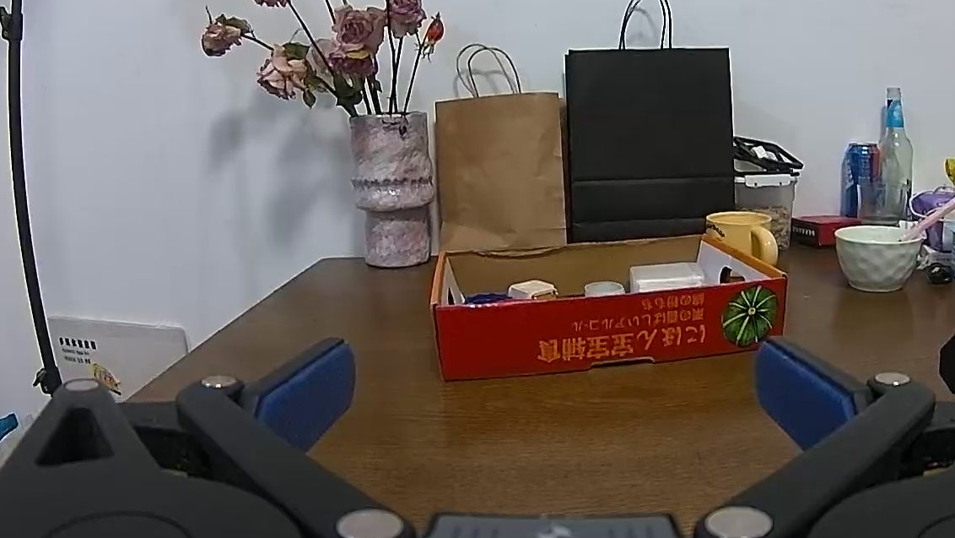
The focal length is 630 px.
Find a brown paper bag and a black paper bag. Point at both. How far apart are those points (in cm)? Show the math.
Brown paper bag: at (501, 167), depth ~ 98.2 cm
Black paper bag: at (646, 114), depth ~ 93.3 cm
Offset across the image ~ 23.4 cm
Depth offset = 98.2 - 93.3 = 4.9 cm
Straight-line distance = sqrt(offset across the image**2 + depth offset**2) = sqrt(23.4**2 + 4.9**2) = 23.9 cm
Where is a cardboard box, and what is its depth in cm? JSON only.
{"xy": [571, 331], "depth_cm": 53.1}
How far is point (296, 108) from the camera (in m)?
1.03
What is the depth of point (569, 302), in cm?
52.7
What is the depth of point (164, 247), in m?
1.06
